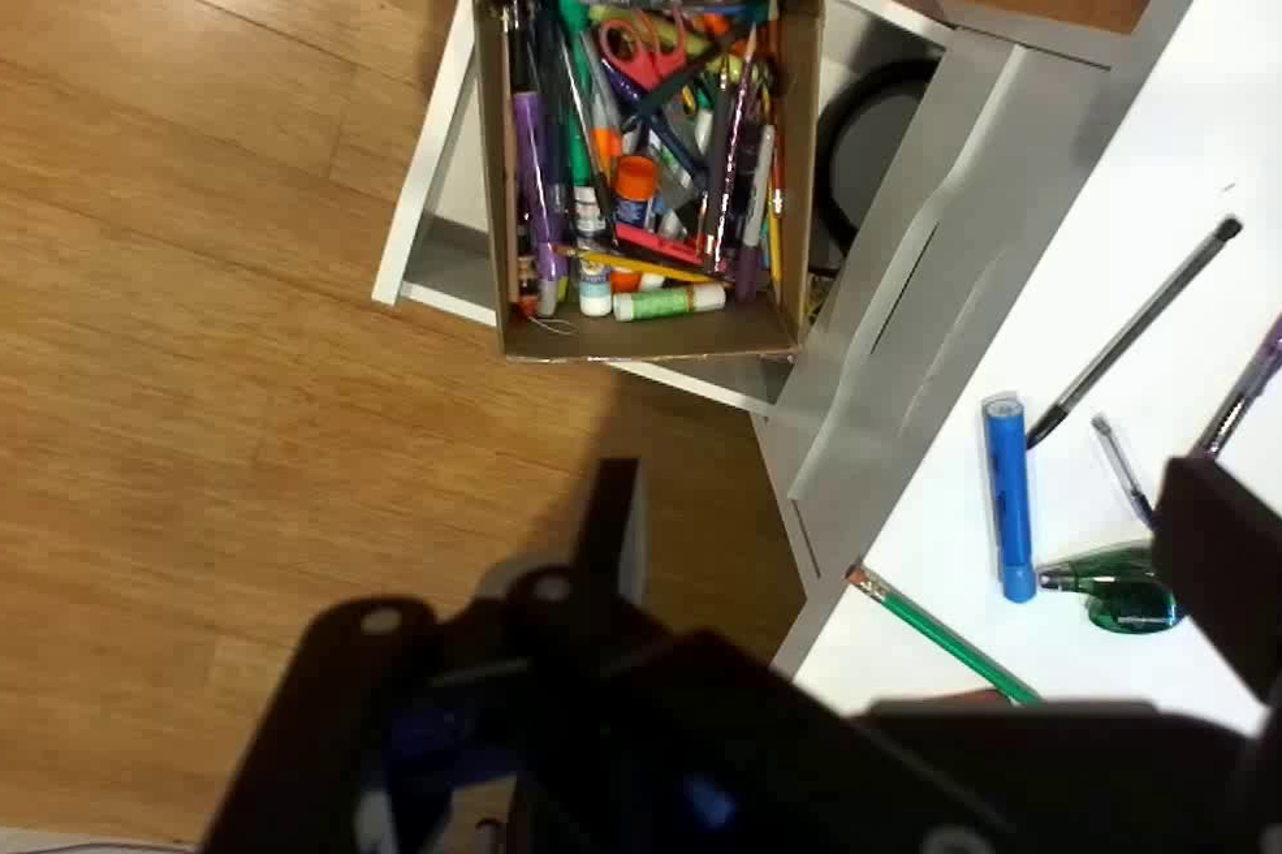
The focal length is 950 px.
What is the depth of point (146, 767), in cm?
144.7
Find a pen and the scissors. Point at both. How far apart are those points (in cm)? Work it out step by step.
Pen: at (1226, 231), depth ≈ 43.8 cm
Scissors: at (630, 42), depth ≈ 59.5 cm
Difference across the image ≈ 32.2 cm
Depth difference = 59.5 - 43.8 = 15.7 cm
Distance = √(difference across the image² + depth difference²) = √(32.2² + 15.7²) = 35.8 cm
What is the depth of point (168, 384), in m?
1.179
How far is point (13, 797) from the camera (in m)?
1.442
